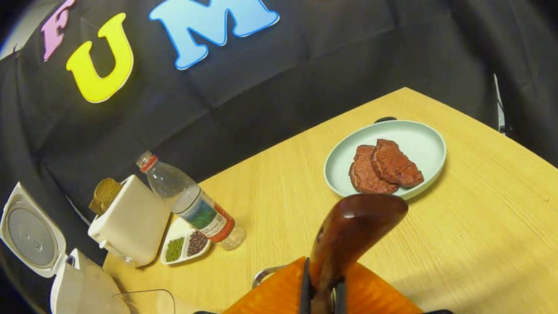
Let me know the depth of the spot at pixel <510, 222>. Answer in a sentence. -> The spot at pixel <510, 222> appears at a camera distance of 15.1 cm.
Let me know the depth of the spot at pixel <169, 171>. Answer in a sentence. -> The spot at pixel <169, 171> appears at a camera distance of 32.2 cm.
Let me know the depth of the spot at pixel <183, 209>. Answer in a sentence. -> The spot at pixel <183, 209> appears at a camera distance of 32.5 cm.
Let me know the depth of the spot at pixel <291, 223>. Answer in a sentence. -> The spot at pixel <291, 223> appears at a camera distance of 36.1 cm.
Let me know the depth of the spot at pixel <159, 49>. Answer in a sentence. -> The spot at pixel <159, 49> appears at a camera distance of 65.0 cm.
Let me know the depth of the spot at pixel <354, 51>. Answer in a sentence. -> The spot at pixel <354, 51> appears at a camera distance of 64.6 cm.
